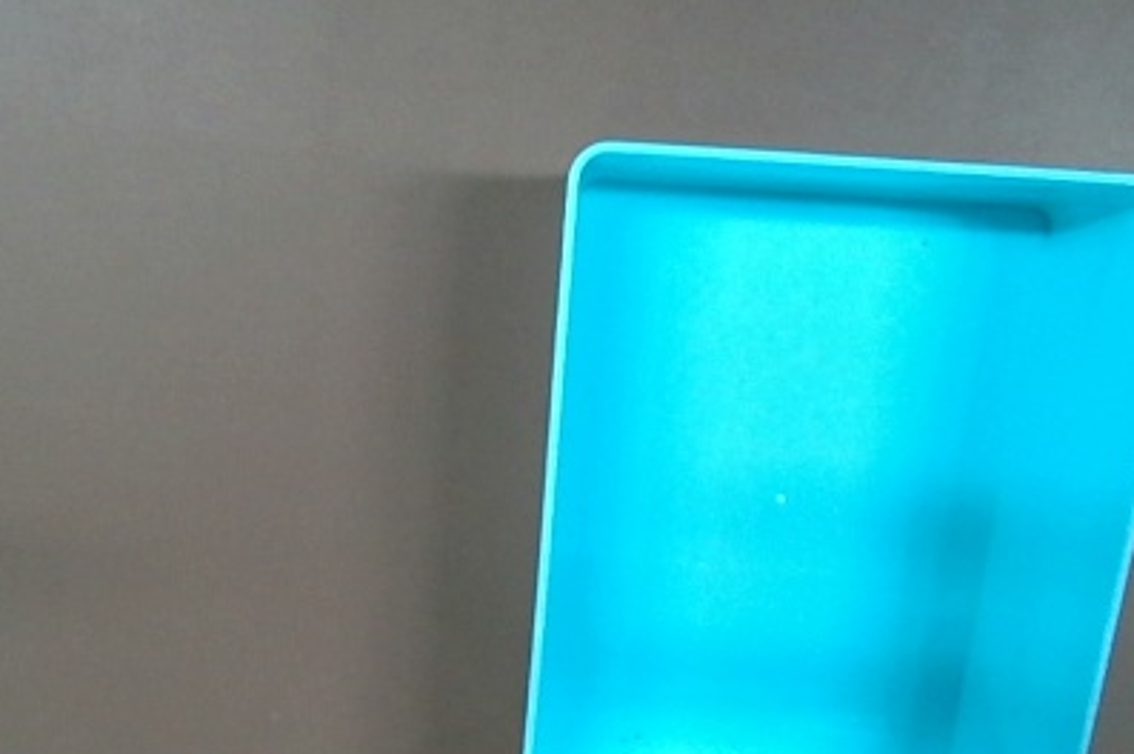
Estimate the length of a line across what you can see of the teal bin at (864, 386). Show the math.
Real size ≈ 25.2 cm
Opposite edges: (545, 508), (1129, 554)
Size in the image = √((1129 − 545)² + (554 − 508)²) = 586 px
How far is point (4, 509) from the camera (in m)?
0.561
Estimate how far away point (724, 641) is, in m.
0.565
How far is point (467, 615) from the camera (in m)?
0.569
